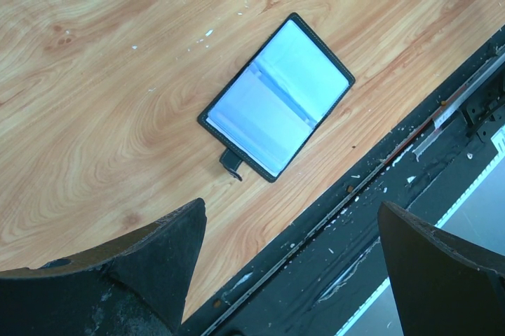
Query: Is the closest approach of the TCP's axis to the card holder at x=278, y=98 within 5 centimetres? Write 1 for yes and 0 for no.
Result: 0
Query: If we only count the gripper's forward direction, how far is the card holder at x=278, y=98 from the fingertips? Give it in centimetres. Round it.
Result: 18
